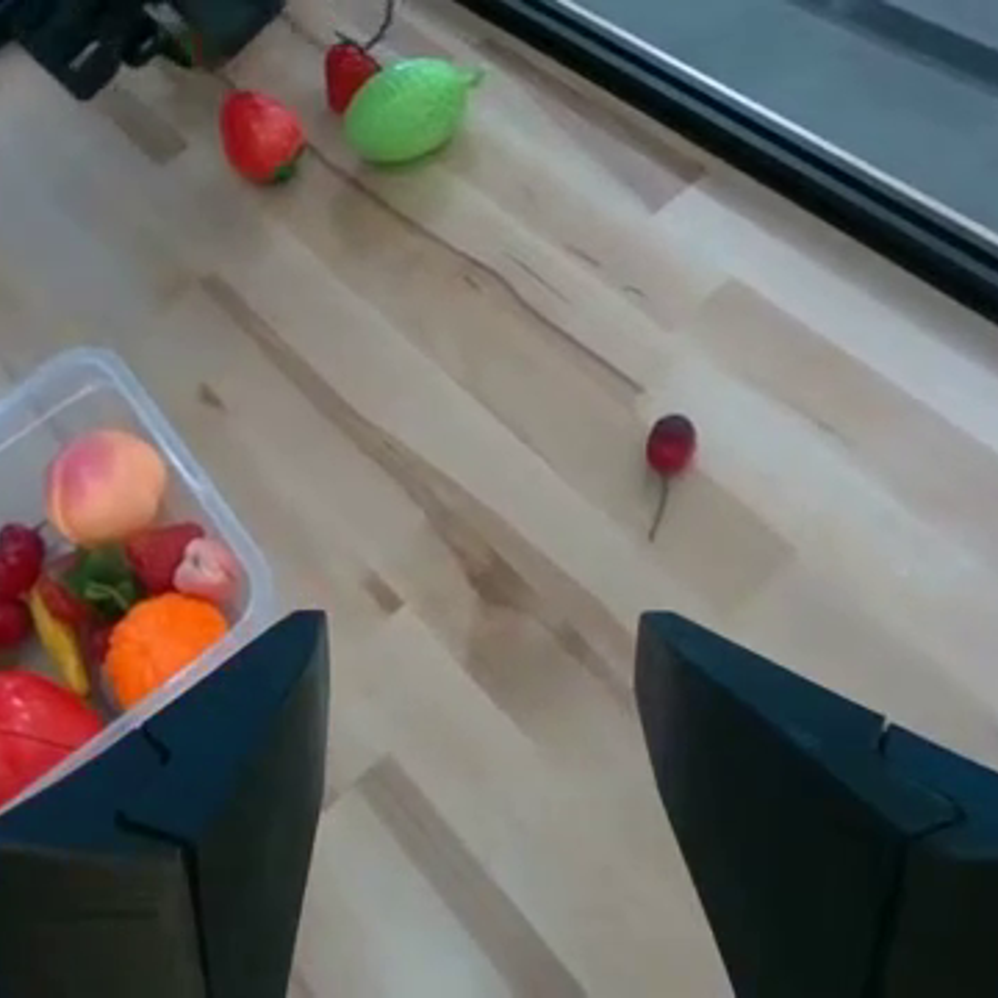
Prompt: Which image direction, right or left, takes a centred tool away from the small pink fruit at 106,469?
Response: right

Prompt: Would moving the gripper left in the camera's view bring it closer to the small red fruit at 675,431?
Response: no

